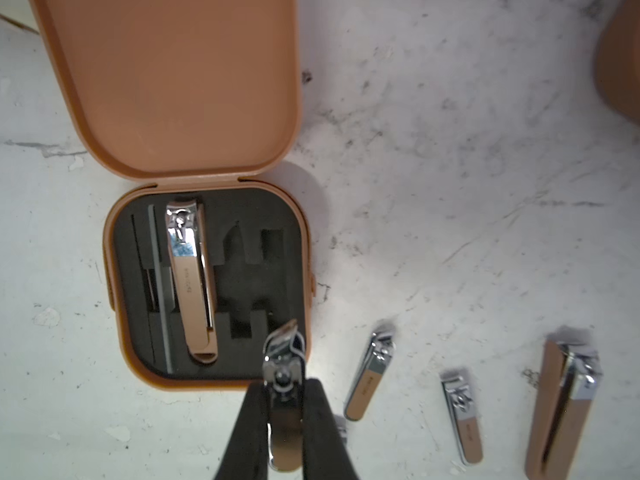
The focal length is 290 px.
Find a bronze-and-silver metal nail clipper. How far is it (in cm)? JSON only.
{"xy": [380, 350], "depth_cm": 16.1}
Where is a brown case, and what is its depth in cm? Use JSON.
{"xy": [173, 55], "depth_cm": 12.8}
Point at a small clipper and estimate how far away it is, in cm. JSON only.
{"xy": [572, 373], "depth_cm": 15.1}
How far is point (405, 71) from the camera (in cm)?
14.8
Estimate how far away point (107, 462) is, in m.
0.20
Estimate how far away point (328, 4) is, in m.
0.14
